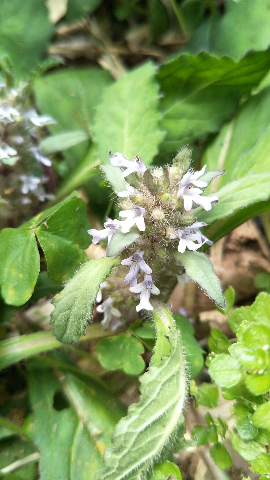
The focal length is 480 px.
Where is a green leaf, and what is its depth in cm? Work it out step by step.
Location: (129, 116)
Edges: (108, 163), (143, 64)
Apparent span = √((143 - 108)² + (163 - 64)²) = 105 px
True span ≈ 3.6 cm
Depth = focal length × true span / apparent span = 480 × 3.6 / 105 = 16.5 cm
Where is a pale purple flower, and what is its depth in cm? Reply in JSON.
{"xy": [196, 197], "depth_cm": 12.0}
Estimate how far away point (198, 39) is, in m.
0.197
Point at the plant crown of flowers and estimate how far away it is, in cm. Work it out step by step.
Location: (155, 226)
Edges: (118, 323), (187, 146)
Apparent span = √((187 - 118)² + (323 - 146)²) = 190 px
True span ≈ 5.0 cm
Depth = focal length × true span / apparent span = 480 × 5.0 / 190 = 12.6 cm
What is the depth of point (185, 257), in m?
0.125
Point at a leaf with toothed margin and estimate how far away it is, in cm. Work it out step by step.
Location: (79, 299)
Edges: (57, 339), (103, 256)
Apparent span = √((103 - 57)² + (339 - 256)²) = 95 px
True span ≈ 2.4 cm
Depth = focal length × true span / apparent span = 480 × 2.4 / 95 = 12.1 cm
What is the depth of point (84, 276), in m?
0.126
